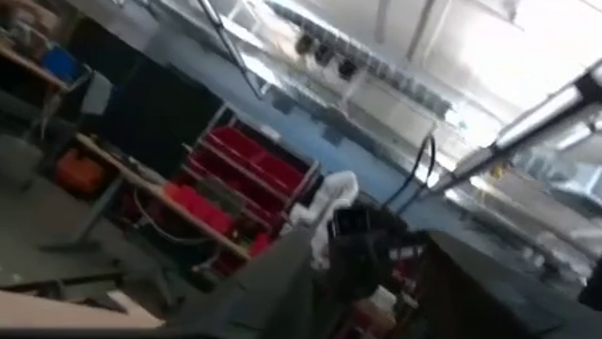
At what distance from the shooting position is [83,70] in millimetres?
3429

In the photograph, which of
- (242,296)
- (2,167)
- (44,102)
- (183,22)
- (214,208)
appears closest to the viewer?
(242,296)

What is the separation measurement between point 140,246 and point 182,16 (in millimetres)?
2734

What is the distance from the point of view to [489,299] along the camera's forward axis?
6.9cm

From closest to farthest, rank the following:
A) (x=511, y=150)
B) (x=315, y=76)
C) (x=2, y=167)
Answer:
1. (x=511, y=150)
2. (x=2, y=167)
3. (x=315, y=76)

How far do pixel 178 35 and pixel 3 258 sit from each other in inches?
122.40

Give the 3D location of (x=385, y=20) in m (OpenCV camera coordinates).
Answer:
(0.714, -1.255, 3.609)

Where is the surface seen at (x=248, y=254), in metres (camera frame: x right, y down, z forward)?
(-0.353, 0.587, 3.019)

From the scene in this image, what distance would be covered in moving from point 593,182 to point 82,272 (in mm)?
3934

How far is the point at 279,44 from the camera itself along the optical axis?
4688 millimetres

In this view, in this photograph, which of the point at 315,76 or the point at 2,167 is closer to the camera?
the point at 2,167

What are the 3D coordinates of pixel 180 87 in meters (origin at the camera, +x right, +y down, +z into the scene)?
(-1.206, -0.831, 4.497)

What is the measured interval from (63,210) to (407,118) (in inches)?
130.53

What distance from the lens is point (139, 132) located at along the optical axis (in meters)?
4.188

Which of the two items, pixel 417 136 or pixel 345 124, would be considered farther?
pixel 345 124

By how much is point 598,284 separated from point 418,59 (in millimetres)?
3372

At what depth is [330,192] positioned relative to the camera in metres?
2.614

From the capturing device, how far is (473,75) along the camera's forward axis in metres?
3.472

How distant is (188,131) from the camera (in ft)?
14.091

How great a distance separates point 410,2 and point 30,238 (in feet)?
10.428

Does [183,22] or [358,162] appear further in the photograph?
[183,22]

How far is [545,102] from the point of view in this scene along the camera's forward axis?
2330mm

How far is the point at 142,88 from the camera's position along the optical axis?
439.8 centimetres
